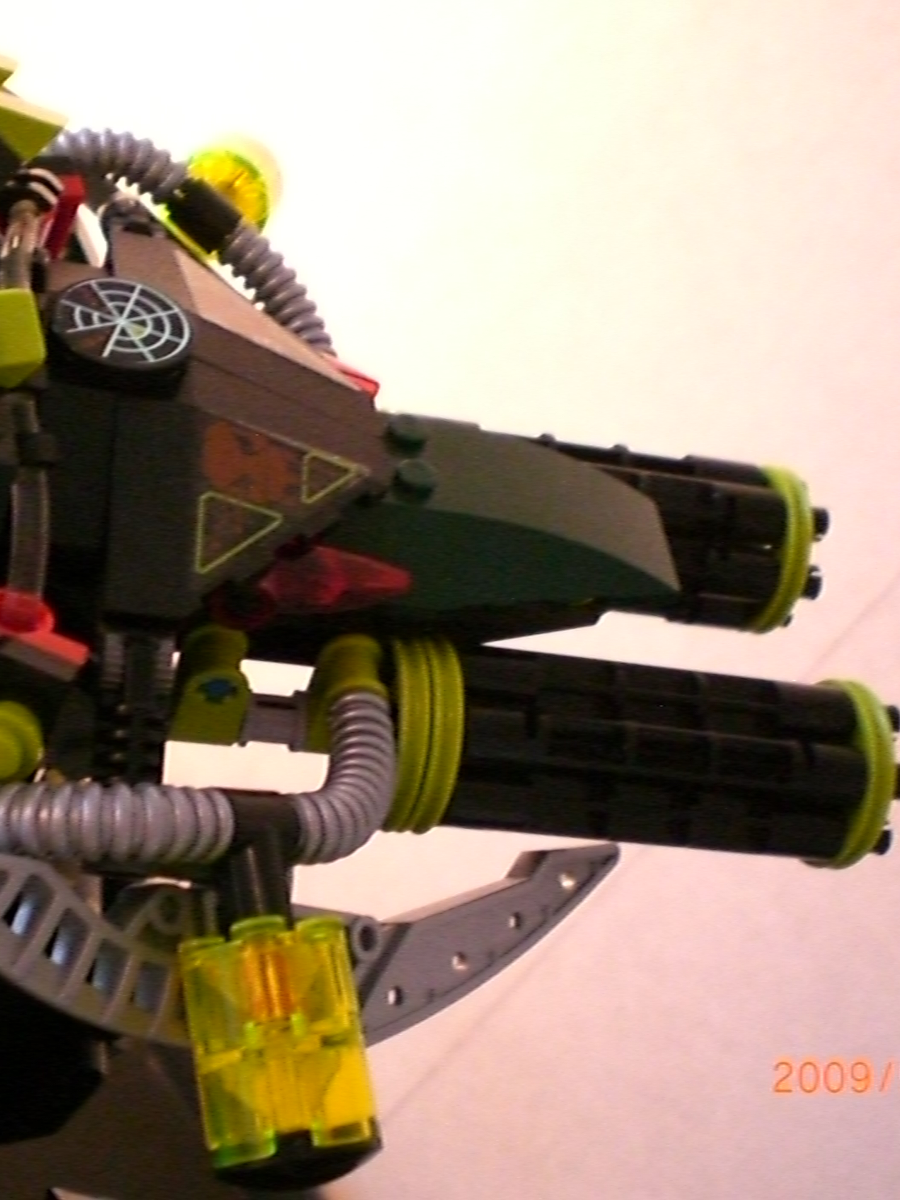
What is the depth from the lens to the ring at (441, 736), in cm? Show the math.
Edge pixels: (443, 639), (440, 822)
True size across the line of sight: about 2.3 cm
Size in pixels = sqrt((443 - 440)^2 + (822 - 639)^2) = 183 px
Focal length: about 1760 px
Distance = focal length * true size / size in pixels = 1760 * 2.3 / 183 = 22.1 cm
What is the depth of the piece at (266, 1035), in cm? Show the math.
Edge pixels: (253, 916), (295, 1186)
True size across the line of sight: about 2.7 cm
Size in pixels = sqrt((295 - 253)^2 + (1186 - 916)^2) = 273 px
Distance = focal length * true size / size in pixels = 1760 * 2.7 / 273 = 17.4 cm
